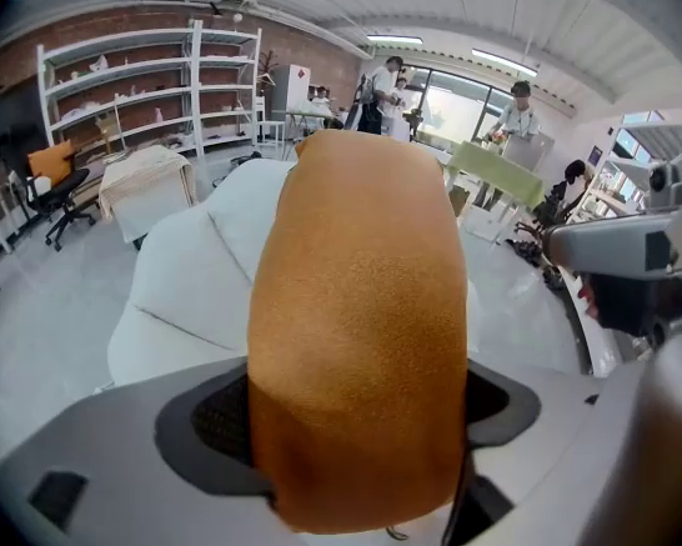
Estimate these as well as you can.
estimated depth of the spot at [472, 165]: 51 in.
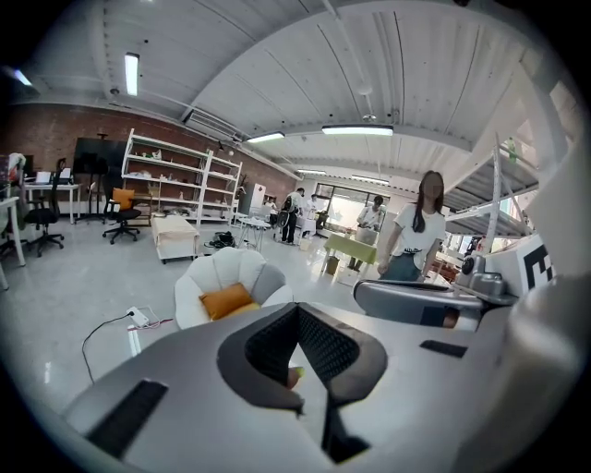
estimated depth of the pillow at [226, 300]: 34 in.
